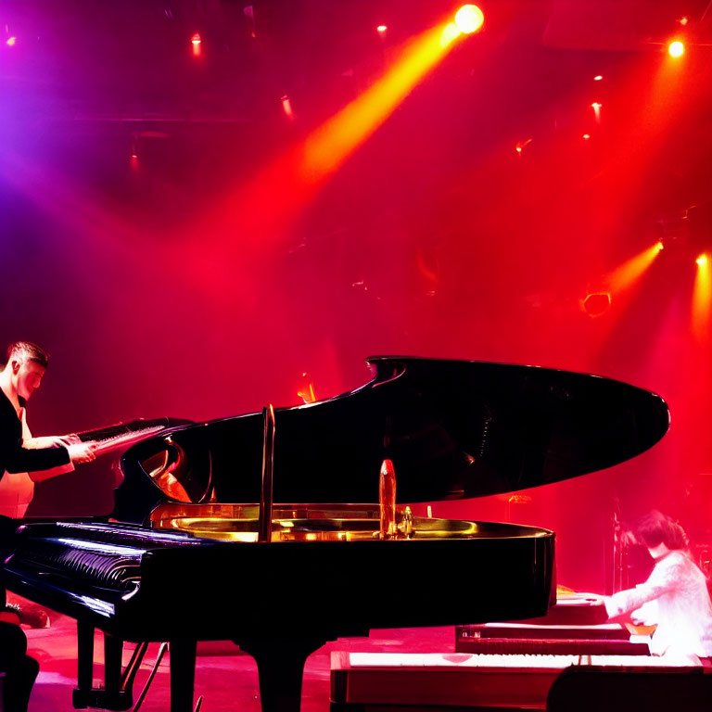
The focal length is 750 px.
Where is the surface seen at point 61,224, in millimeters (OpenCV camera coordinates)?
(-2661, -1186, 6777)

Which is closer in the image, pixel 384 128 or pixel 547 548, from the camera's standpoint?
pixel 547 548

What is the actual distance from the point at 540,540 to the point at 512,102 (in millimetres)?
5266

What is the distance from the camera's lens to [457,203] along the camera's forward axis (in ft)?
25.1

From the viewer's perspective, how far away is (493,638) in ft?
11.2

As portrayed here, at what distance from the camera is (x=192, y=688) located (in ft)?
7.68

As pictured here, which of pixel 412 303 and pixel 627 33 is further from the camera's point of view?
pixel 412 303

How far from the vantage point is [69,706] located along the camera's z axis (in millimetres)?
3551

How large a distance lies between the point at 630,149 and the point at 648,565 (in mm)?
3820

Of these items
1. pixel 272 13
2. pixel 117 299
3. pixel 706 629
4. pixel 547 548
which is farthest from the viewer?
pixel 117 299

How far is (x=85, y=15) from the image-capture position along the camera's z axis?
17.8ft

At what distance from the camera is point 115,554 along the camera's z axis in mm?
1944

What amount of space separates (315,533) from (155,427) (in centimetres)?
279

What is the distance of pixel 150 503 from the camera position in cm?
293

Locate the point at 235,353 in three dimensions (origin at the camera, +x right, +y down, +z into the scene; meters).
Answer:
(-1.17, -0.02, 7.23)

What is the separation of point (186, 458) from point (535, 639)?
5.66ft

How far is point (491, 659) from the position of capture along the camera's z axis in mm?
2947

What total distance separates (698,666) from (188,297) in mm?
5522

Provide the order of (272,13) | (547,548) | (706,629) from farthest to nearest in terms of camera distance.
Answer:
(272,13) → (706,629) → (547,548)

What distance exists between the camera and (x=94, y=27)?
5.54 meters

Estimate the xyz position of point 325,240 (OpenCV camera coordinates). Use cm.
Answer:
(-30, -116, 753)

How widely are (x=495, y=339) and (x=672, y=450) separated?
227 centimetres
